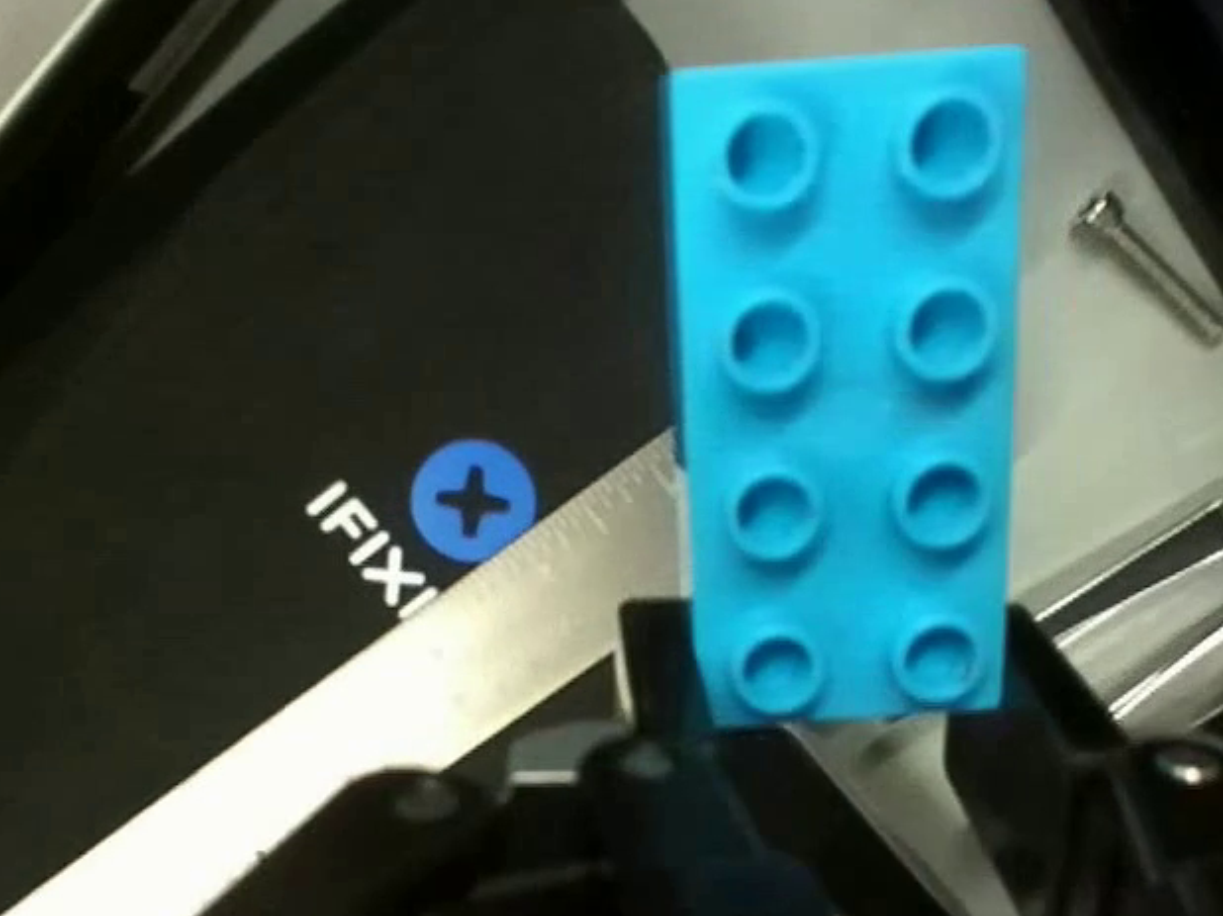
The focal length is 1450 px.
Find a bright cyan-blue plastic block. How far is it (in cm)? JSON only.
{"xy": [857, 392], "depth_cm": 14.0}
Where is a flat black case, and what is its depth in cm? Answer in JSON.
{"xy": [95, 471], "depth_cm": 26.8}
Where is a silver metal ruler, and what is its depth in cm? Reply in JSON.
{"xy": [155, 847], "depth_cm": 27.3}
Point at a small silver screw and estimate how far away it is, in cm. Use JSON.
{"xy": [1150, 262], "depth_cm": 25.5}
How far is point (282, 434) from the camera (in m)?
0.27
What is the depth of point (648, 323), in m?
0.26
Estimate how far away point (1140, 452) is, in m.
0.27
